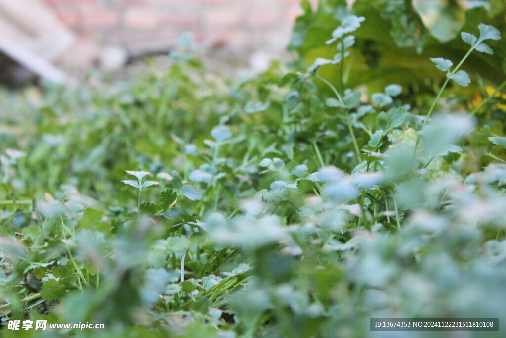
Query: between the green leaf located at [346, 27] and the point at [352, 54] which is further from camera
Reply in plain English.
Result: Looks like the point at [352, 54].
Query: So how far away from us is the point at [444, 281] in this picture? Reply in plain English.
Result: Maybe 9.6in.
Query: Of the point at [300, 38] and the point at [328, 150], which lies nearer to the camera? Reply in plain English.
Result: Looks like the point at [328, 150].
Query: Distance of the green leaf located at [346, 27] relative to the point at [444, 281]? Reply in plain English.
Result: My estimate is 9.3in.
